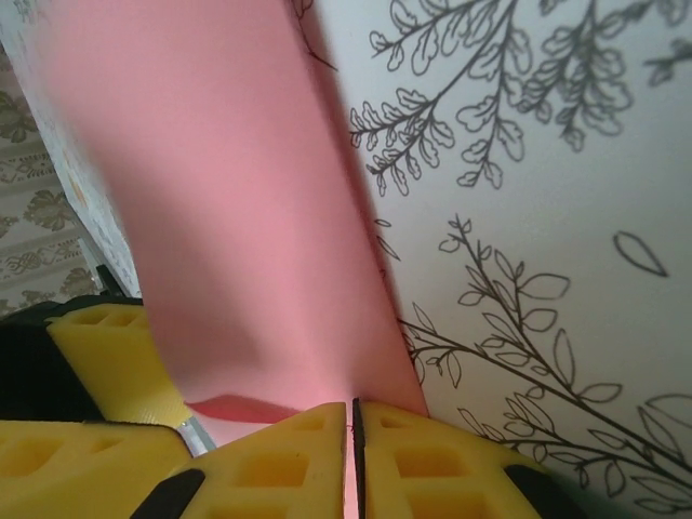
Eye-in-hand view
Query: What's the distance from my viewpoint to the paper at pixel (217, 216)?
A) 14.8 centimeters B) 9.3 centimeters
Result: B
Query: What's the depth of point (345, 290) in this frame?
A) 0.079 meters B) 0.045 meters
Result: A
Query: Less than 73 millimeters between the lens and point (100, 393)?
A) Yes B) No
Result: B
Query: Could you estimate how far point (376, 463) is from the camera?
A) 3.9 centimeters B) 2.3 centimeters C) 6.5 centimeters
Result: C
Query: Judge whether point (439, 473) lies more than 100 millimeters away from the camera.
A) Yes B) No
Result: B
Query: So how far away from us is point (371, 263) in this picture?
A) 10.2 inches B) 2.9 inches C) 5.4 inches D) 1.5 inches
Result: B
